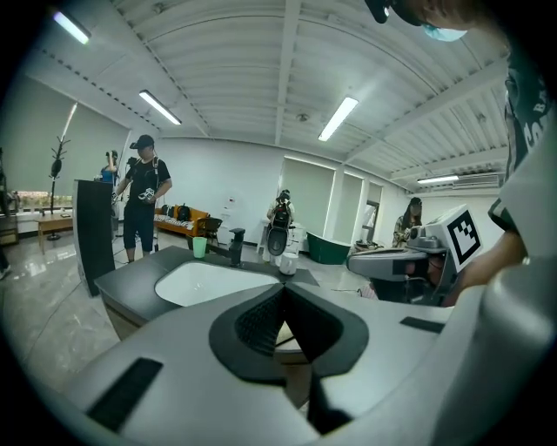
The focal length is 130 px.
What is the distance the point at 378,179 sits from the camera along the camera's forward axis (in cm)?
356.7

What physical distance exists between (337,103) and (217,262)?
255.7 centimetres

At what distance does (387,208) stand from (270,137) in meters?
4.238

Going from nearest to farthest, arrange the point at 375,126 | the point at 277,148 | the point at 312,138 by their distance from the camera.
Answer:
1. the point at 375,126
2. the point at 312,138
3. the point at 277,148

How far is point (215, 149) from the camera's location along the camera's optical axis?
10.277ft

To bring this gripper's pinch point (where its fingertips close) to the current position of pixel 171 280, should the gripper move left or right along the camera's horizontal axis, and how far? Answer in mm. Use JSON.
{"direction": "left", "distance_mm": 394}

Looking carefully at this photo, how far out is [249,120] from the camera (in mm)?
2486

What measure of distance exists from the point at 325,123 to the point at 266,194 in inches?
83.61

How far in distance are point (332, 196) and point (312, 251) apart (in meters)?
1.660

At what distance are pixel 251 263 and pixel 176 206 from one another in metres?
3.420

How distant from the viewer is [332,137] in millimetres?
2561

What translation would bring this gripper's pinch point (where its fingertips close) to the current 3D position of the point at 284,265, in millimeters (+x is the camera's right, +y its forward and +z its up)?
(13, 514, -174)

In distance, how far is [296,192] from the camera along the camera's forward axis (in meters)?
3.506

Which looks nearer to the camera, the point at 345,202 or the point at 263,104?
the point at 263,104

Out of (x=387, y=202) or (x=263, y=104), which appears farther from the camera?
(x=387, y=202)

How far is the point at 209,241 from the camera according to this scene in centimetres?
284.8

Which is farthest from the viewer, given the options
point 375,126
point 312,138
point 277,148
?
point 277,148

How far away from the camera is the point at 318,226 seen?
3.634 meters

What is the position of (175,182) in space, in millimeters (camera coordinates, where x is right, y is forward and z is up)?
(-2929, 3045, 1026)

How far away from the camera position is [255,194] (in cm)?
334.2

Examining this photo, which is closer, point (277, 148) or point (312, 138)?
point (312, 138)

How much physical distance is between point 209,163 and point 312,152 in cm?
273.5

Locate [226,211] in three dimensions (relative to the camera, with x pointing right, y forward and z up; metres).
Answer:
(-1.264, 2.991, 0.186)

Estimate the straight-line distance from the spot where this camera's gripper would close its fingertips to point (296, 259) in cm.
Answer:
54.2

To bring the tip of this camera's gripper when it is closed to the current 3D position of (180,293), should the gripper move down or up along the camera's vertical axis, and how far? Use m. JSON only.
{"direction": "down", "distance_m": 0.185}

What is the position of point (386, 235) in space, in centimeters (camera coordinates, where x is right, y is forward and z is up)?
(355.6, 365.1, -55.3)

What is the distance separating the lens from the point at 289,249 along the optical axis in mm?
2978
